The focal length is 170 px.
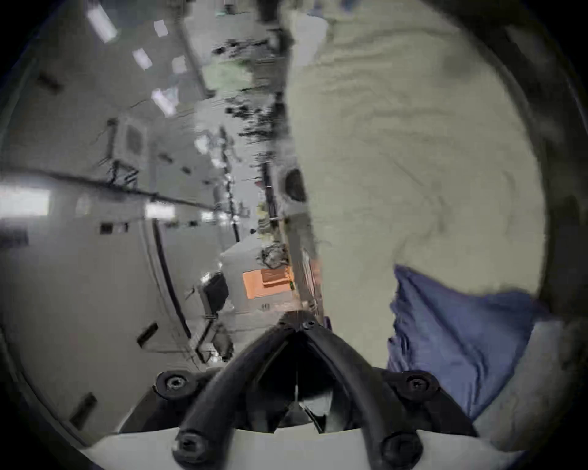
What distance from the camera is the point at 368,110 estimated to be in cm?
32.2

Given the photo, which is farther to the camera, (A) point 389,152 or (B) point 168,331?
(B) point 168,331

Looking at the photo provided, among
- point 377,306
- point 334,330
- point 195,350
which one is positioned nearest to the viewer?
point 377,306

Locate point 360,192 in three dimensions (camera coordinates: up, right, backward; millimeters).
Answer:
(122, 189, -467)

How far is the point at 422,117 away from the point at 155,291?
22.130ft

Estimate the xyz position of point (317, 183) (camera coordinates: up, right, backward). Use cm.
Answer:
(26.1, 11.4, -84.6)

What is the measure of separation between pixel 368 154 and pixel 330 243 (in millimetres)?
507

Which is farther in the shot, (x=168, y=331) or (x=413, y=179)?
(x=168, y=331)

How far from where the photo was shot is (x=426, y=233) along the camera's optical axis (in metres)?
0.26

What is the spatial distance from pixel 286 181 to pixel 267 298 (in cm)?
587.0

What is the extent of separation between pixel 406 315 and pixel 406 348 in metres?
0.09

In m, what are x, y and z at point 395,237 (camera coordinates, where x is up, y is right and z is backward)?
(-0.004, 0.230, -0.353)

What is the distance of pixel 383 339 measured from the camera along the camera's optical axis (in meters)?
0.43

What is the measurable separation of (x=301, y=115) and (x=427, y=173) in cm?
81.3

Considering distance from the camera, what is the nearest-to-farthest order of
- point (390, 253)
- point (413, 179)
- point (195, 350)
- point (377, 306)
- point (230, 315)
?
point (413, 179)
point (390, 253)
point (377, 306)
point (195, 350)
point (230, 315)

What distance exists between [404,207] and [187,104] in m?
8.30

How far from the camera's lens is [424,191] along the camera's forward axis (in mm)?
247

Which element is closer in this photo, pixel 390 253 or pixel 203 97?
pixel 390 253

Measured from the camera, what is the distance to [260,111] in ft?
12.30

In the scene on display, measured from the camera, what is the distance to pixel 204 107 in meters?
5.01

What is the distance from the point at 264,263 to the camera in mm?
1696

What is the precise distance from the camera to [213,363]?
454.9 cm

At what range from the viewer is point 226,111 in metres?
3.51
